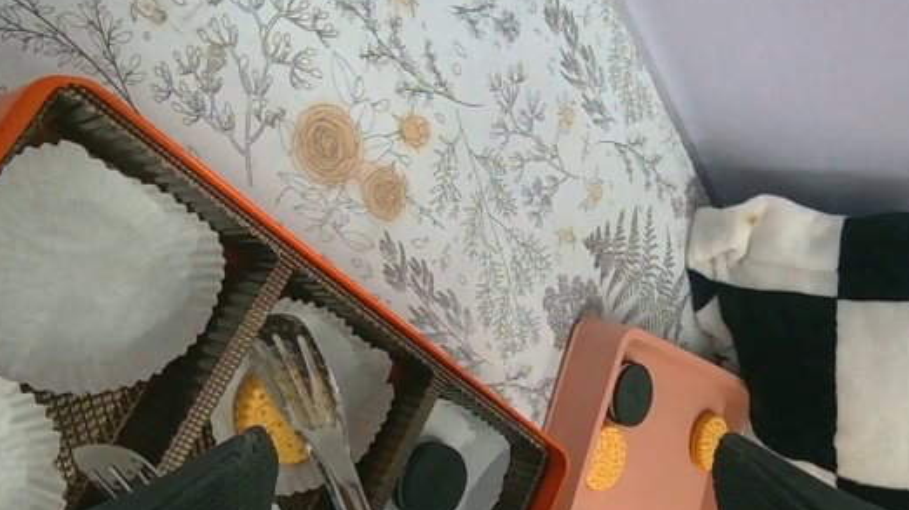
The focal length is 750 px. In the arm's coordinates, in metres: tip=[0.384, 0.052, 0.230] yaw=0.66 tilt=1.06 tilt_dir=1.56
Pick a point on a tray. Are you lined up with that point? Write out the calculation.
Tray: pixel (13, 120)
Where the gripper would land if lowered straight down: (104, 350)
Offset right in the image ~ -0.036 m
Offset up in the image ~ 0.076 m
Image right, in the arm's axes = (cos(yaw), sin(yaw)) = (cos(0.66), sin(0.66)) = (0.790, 0.613)
Image up, in the arm's axes = (-sin(yaw), cos(yaw)) = (-0.613, 0.790)
Move = offset right * image right + offset up * image up = -0.036 * (0.790, 0.613) + 0.076 * (-0.613, 0.790) = (-0.075, 0.038) m
New position = tip + move = (0.384, 0.052) + (-0.075, 0.038) = (0.309, 0.090) m
Length of the move = sqrt((-0.075)**2 + 0.038**2) = 0.084 m
Lined up (within 0.02 m)? 0.084 >= 0.02, so no
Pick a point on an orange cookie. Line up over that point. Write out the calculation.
Orange cookie: pixel (608, 460)
Where the gripper would land if lowered straight down: (104, 350)
Offset right in the image ~ 0.315 m
Offset up in the image ~ -0.104 m
Image right, in the arm's axes = (cos(yaw), sin(yaw)) = (cos(0.66), sin(0.66)) = (0.790, 0.613)
Image up, in the arm's axes = (-sin(yaw), cos(yaw)) = (-0.613, 0.790)
Move = offset right * image right + offset up * image up = 0.315 * (0.790, 0.613) + (-0.104) * (-0.613, 0.790) = (0.313, 0.111) m
New position = tip + move = (0.384, 0.052) + (0.313, 0.111) = (0.697, 0.163) m
Length of the move = sqrt(0.313**2 + 0.111**2) = 0.332 m
Lined up before moving (within 0.02 m)? 0.332 >= 0.02, so no
